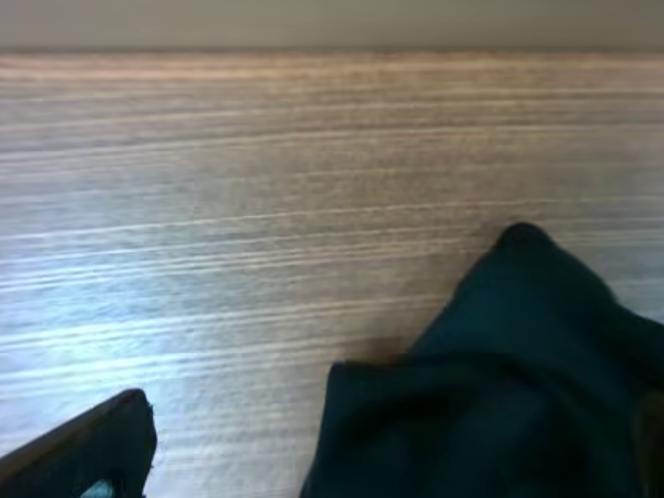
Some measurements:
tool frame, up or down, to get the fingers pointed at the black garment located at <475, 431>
It's down.
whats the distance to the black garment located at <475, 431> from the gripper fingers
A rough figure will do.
That's about 0.10 m.
